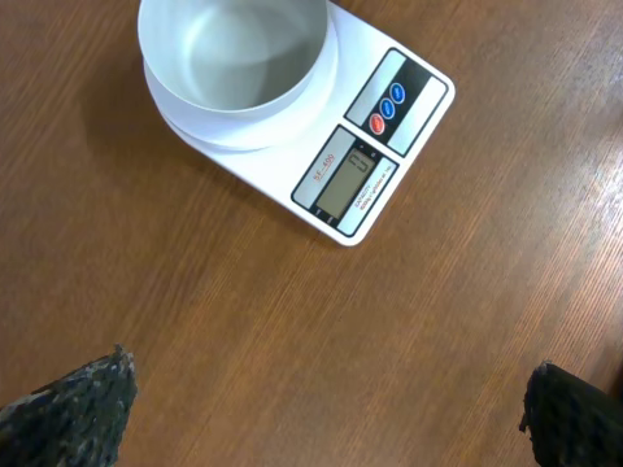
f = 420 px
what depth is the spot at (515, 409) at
It's about 12.0 in away.

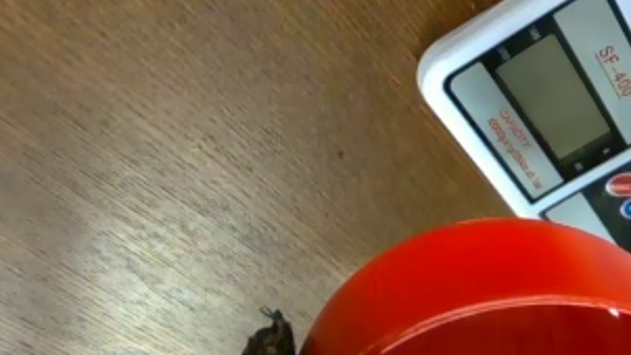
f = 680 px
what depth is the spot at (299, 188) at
It's about 9.5 in away.

